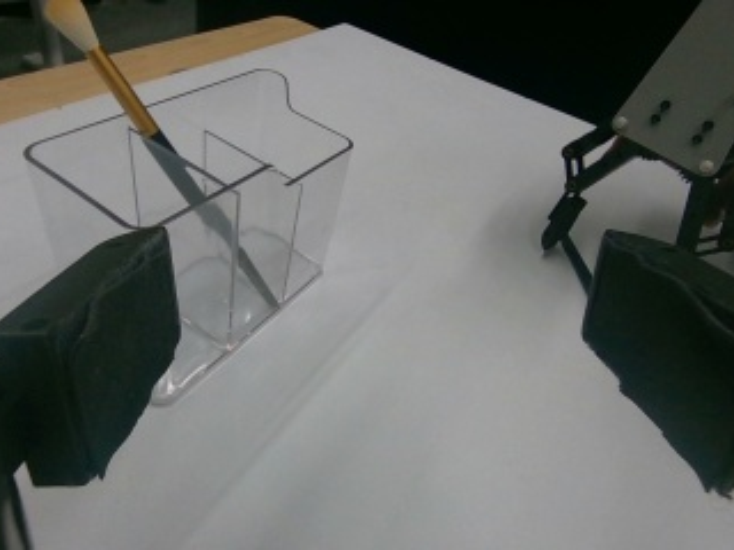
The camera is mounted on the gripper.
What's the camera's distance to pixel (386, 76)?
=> It's roughly 0.545 m from the lens.
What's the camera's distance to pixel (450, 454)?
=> It's roughly 0.229 m from the lens.
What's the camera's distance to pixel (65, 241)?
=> It's roughly 0.177 m from the lens.
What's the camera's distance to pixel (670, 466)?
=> It's roughly 0.251 m from the lens.
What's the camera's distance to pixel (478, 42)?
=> It's roughly 1.020 m from the lens.
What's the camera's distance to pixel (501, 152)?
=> It's roughly 0.467 m from the lens.
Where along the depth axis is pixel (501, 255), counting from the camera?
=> Close to 0.351 m.
